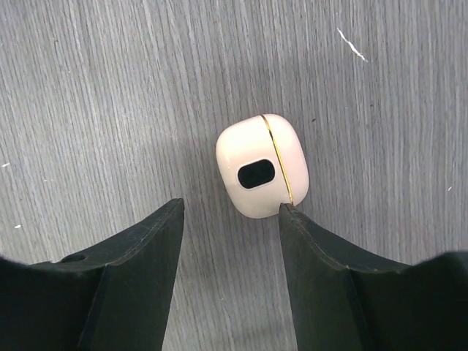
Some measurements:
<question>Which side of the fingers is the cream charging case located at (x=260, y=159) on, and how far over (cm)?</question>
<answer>Around 1.5 centimetres to the right.</answer>
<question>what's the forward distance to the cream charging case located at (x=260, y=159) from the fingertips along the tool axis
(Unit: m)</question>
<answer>That'd be 0.016 metres.</answer>
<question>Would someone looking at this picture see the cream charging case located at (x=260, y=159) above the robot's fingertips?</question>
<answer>Yes.</answer>
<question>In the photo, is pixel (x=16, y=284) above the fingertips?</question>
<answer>No.</answer>
